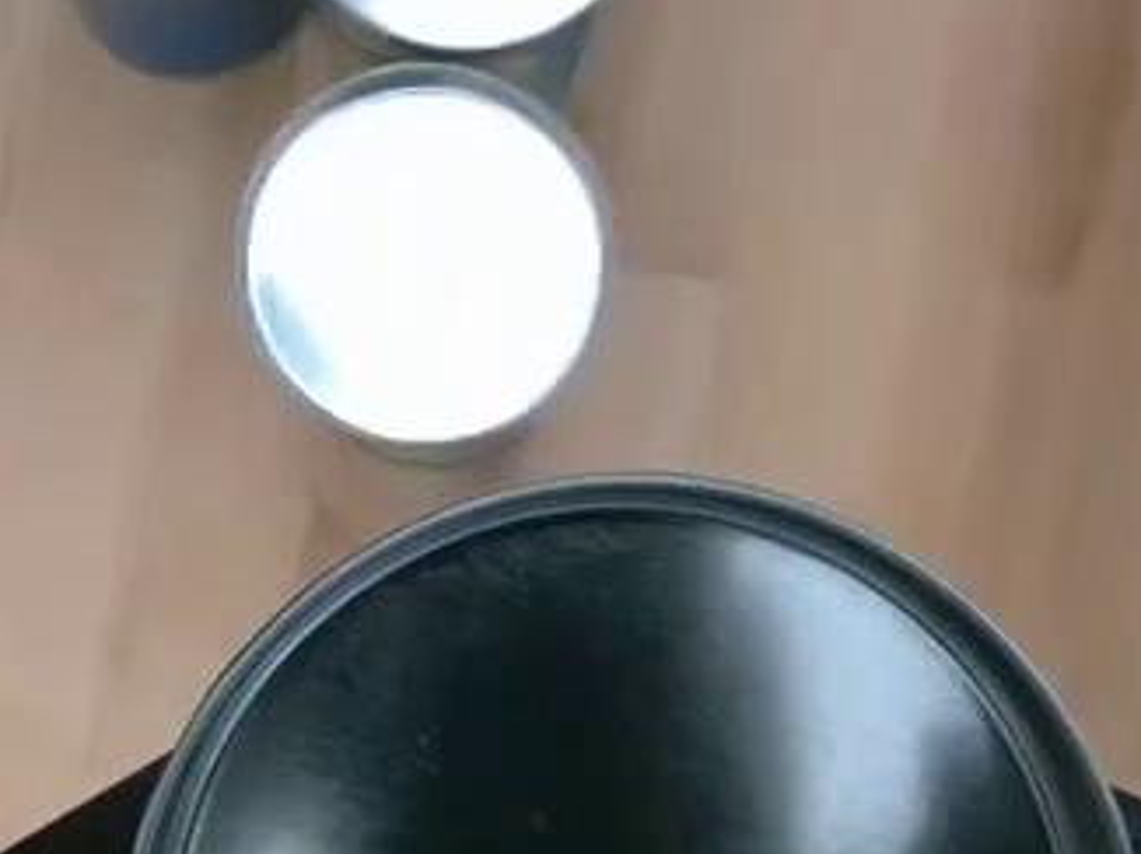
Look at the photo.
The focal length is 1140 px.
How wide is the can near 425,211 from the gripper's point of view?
6.6 cm
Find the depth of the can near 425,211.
20.2 cm
